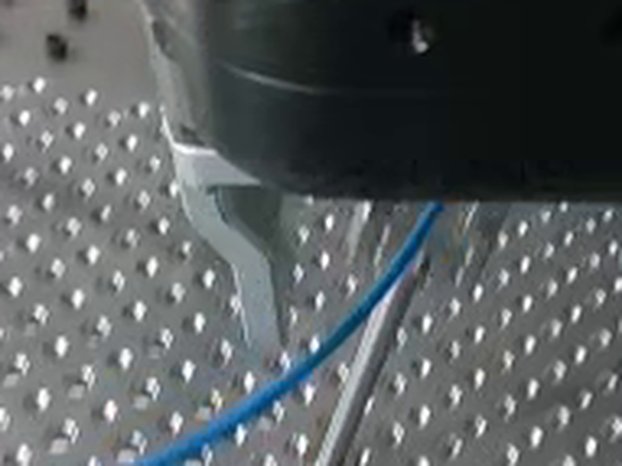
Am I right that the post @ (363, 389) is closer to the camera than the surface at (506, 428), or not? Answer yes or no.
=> yes
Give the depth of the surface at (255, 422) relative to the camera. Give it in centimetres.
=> 31.6 centimetres
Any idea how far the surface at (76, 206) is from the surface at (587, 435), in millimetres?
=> 198 millimetres
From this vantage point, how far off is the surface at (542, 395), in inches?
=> 13.6 inches
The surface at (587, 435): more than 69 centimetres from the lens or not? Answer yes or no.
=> no
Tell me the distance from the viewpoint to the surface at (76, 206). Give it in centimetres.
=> 36.3 centimetres
